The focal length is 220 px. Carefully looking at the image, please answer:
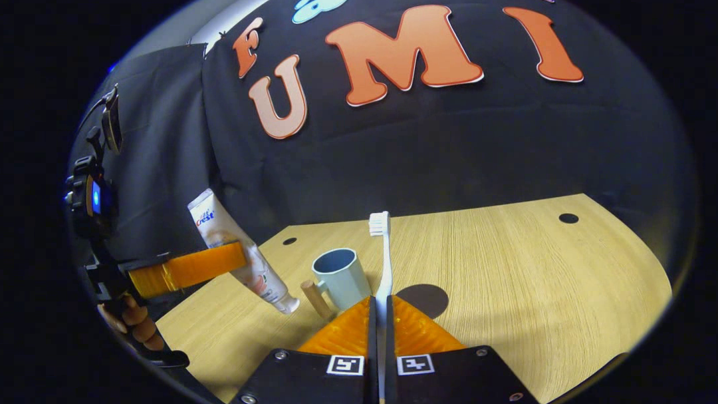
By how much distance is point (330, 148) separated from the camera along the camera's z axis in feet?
2.110

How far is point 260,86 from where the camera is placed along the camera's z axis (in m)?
0.640

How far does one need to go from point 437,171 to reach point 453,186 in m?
0.067

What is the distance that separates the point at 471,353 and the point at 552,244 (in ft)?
1.344

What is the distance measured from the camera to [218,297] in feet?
1.404

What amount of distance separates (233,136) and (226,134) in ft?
0.127

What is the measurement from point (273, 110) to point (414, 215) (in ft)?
2.135

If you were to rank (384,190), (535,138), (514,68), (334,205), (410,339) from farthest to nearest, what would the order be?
(334,205) > (384,190) > (535,138) > (514,68) > (410,339)

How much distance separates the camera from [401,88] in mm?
456

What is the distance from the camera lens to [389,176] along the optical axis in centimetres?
60.9

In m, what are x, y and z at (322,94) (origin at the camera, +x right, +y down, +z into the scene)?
(-0.118, -0.365, 0.556)

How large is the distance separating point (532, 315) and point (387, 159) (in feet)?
1.766

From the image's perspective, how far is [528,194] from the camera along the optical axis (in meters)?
0.457

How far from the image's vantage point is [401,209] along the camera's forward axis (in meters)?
0.651

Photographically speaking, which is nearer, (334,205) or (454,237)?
(454,237)

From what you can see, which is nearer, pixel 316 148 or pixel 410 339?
pixel 410 339

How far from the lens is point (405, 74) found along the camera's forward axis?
1.411 feet

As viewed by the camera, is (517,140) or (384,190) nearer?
(517,140)

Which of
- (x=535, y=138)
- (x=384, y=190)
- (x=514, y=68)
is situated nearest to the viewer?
(x=514, y=68)

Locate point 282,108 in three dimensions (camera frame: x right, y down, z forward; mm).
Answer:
(-277, -371, 647)

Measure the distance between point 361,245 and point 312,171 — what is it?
0.348m

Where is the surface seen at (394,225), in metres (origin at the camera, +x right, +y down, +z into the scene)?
(0.103, 0.079, 0.610)

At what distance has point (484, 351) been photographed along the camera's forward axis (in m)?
0.055
